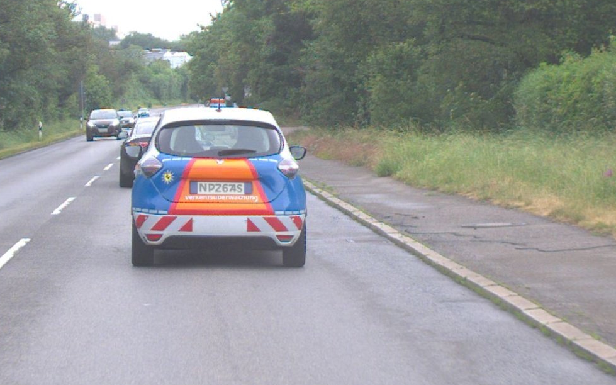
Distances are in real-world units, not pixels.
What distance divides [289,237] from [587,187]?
11.8 m

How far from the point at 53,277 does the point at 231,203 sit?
1.81 meters

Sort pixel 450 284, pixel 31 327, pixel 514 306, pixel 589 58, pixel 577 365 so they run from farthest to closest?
pixel 589 58 → pixel 450 284 → pixel 514 306 → pixel 31 327 → pixel 577 365

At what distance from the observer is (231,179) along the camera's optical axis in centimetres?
1986

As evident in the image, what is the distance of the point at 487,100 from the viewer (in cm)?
5815

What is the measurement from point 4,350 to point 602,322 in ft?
13.8

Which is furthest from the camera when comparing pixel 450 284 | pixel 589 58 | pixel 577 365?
pixel 589 58

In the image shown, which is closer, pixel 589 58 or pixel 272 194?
pixel 272 194

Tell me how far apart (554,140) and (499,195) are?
11231 mm

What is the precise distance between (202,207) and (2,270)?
78.1 inches

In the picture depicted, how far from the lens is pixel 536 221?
26520mm

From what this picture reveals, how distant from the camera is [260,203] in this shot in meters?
19.8

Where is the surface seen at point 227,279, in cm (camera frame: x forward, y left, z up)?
(1929, 72, -77)

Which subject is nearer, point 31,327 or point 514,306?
point 31,327

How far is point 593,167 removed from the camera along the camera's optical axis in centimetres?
3631

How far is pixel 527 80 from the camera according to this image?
5765cm

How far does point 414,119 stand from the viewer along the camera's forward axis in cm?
5554

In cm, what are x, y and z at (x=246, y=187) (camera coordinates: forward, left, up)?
(1989, 56, 5)

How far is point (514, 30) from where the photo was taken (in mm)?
51177

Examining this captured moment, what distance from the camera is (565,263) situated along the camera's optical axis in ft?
66.1

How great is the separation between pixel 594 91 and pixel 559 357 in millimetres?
30300

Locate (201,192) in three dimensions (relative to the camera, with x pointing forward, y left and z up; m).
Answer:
(19.88, 0.99, -0.01)

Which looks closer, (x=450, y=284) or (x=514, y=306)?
(x=514, y=306)
